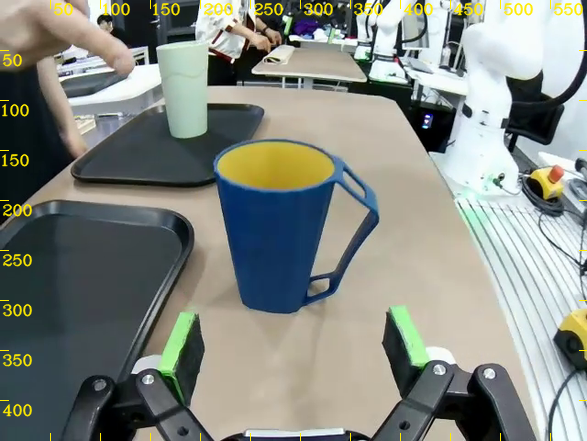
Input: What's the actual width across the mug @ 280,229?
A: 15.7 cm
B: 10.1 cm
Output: B
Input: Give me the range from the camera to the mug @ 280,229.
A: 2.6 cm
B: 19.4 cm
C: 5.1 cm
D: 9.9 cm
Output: B
